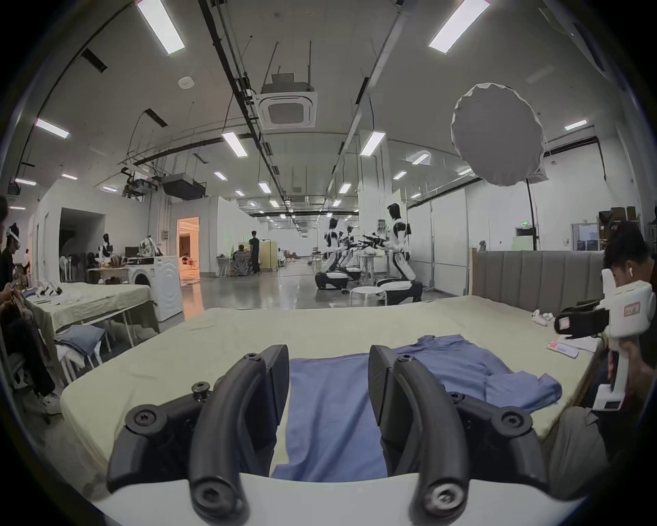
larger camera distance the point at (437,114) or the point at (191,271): the point at (191,271)
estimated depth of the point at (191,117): 3.78m
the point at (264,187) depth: 7.30m
